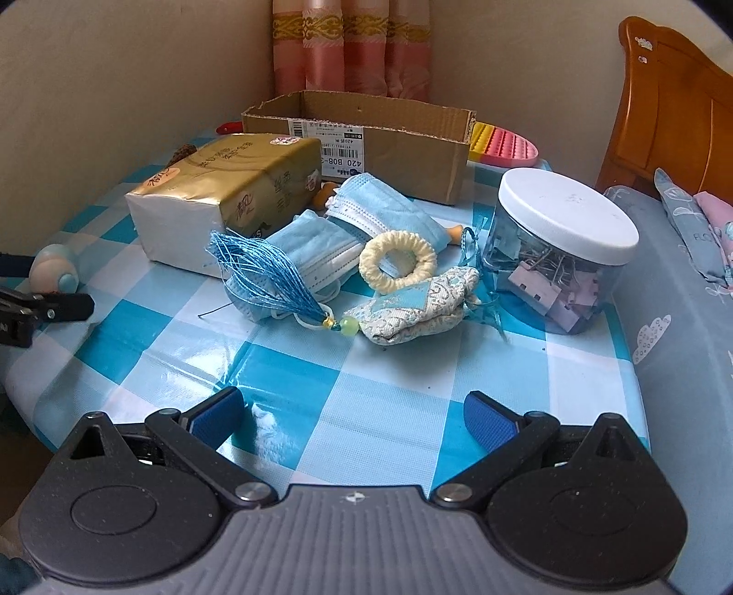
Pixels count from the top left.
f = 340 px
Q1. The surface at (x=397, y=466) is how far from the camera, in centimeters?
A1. 13.5

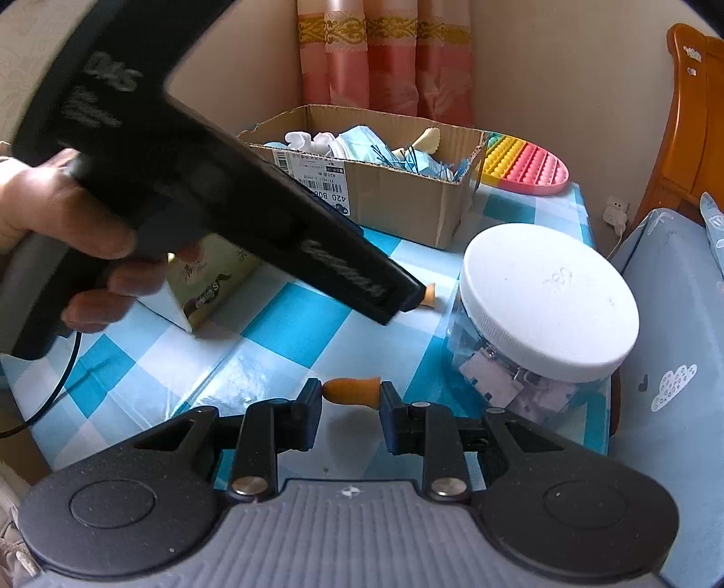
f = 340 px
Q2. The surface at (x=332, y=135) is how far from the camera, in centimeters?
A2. 35.2

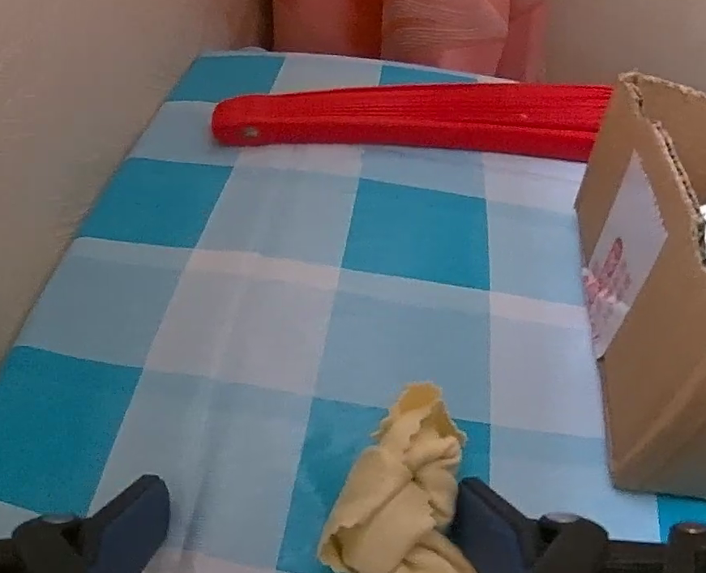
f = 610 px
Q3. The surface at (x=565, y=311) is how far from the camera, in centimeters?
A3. 21.7

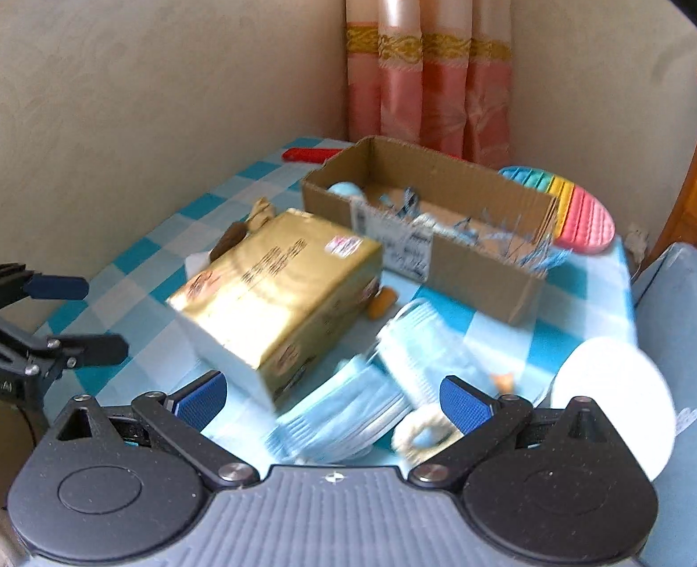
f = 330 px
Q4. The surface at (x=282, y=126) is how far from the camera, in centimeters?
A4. 52.6

